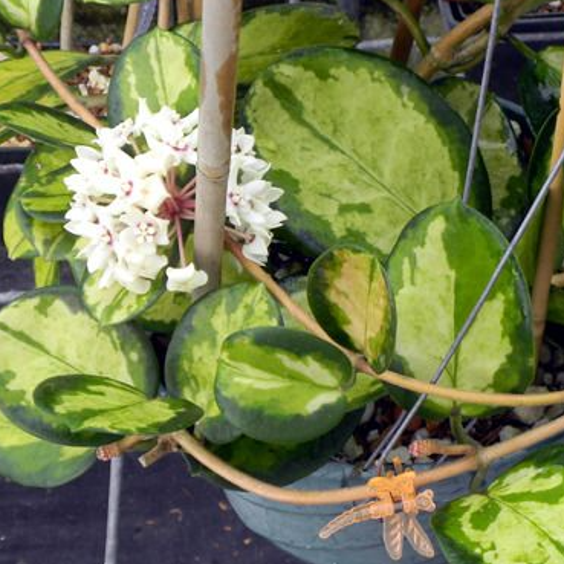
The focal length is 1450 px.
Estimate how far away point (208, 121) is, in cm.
52.2
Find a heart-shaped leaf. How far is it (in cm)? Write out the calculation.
Position in the image: (355, 147)
Edges: (251, 92), (489, 205)
Apparent size = sqrt((489 - 251)^2 + (205 - 92)^2) = 263 px
Real size ≈ 11.6 cm
Distance from the camera = focal length * real size / apparent size = 1450 * 11.6 / 263 = 64.0 cm
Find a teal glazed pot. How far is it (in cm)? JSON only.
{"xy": [366, 535], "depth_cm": 64.9}
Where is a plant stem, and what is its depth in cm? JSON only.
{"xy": [460, 393], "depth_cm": 55.5}
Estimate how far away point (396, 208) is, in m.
0.644
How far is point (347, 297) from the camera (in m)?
0.548
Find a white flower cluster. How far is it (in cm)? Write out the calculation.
Position in the image: (159, 200)
Edges: (69, 208), (280, 190)
Apparent size = sqrt((280 - 69)^2 + (208 - 190)^2) = 212 px
Real size ≈ 8.3 cm
Distance from the camera = focal length * real size / apparent size = 1450 * 8.3 / 212 = 56.8 cm
